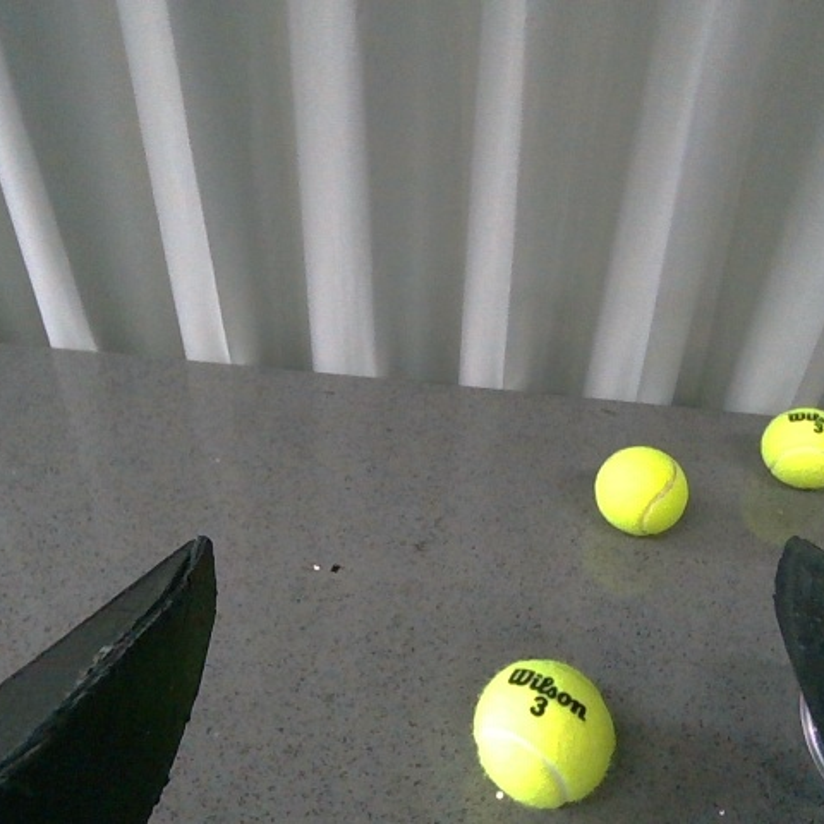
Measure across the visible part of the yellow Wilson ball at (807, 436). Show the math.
Real size: about 7.0 cm
Edges: (807, 407), (807, 488)
Apparent size = 488 - 407 = 81 px
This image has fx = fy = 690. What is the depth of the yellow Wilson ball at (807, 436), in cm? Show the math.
Distance = focal length * real size / apparent size = 690 * 7.0 / 81 = 59.6 cm
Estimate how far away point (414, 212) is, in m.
0.64
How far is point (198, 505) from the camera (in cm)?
54.6
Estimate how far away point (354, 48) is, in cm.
56.0
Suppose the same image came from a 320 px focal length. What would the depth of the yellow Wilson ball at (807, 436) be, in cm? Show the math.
Distance = focal length * real size / apparent size = 320 * 7.0 / 81 = 27.7 cm
